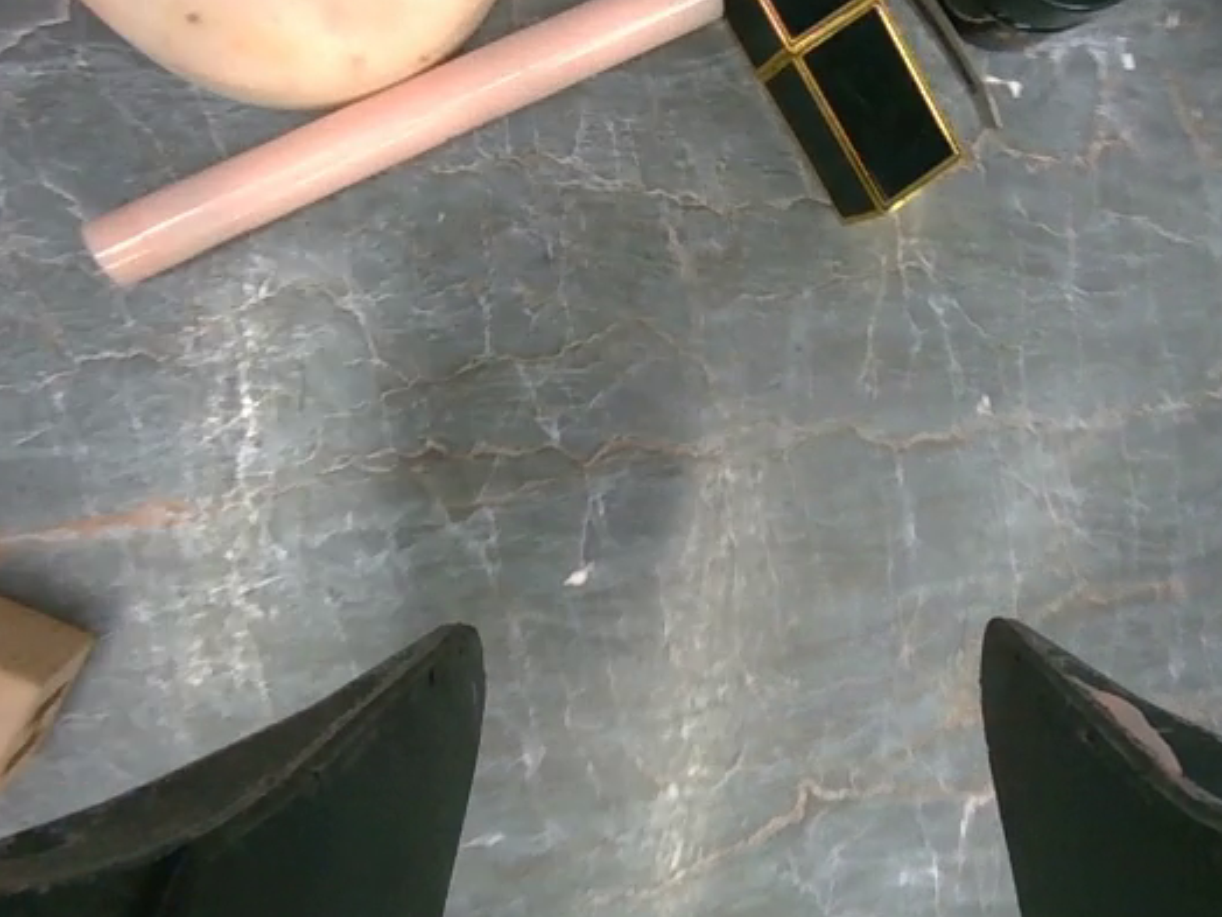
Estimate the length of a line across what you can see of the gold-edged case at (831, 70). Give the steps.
Real span ≈ 2.9 cm
Edge pixels: (774, 102), (899, 33)
Span in pixels = sqrt((899 - 774)^2 + (102 - 33)^2) = 143 px
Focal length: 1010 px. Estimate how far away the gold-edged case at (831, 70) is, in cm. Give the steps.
Depth = focal length * real span / span in pixels = 1010 * 2.9 / 143 = 20.5 cm
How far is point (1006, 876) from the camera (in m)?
0.27
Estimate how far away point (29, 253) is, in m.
0.19
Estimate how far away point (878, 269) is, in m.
0.23
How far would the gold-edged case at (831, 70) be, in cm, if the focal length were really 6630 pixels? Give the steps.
Depth = focal length * real span / span in pixels = 6630 * 2.9 / 143 = 134.5 cm
